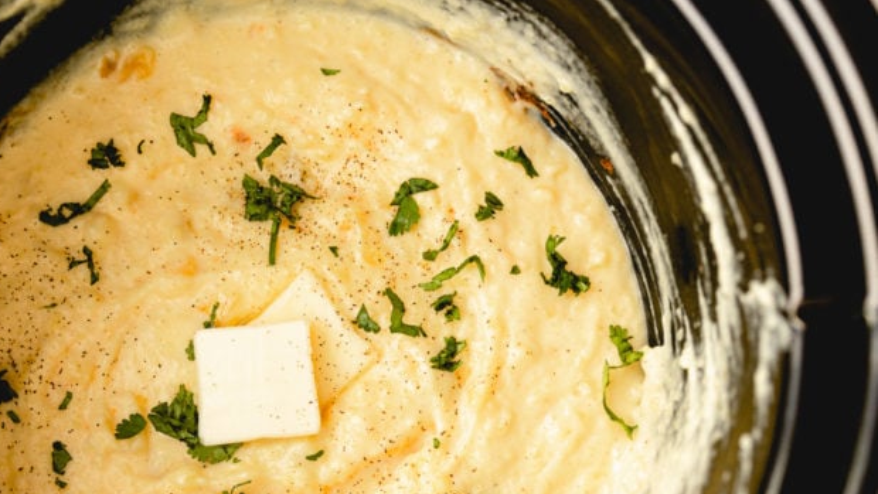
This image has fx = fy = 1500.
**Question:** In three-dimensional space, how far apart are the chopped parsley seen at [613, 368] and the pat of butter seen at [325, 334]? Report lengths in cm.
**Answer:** 8.3 centimeters

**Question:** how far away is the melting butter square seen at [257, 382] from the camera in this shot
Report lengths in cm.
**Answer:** 41.7 centimeters

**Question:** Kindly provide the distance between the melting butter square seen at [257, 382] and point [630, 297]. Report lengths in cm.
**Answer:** 10.9 centimeters

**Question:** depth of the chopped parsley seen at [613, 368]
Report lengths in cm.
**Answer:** 42.5 centimeters

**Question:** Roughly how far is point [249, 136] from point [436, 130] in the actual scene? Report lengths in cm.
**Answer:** 5.5 centimeters

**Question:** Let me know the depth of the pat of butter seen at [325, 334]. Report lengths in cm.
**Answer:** 43.1 centimeters

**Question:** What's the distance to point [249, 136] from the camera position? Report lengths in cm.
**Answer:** 43.7 centimeters

